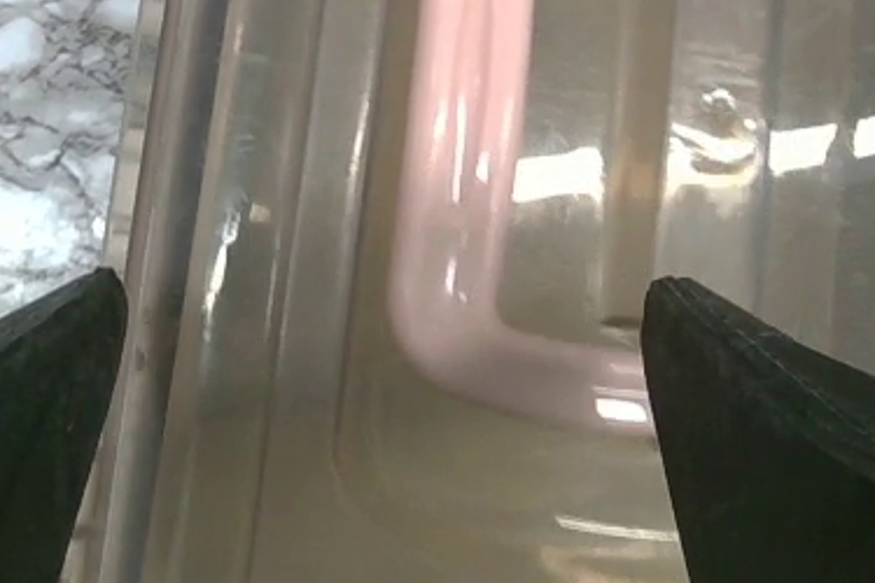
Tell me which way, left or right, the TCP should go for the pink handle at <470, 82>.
right
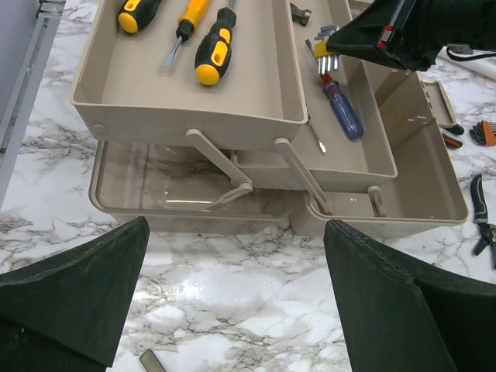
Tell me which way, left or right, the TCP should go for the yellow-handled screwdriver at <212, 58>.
left
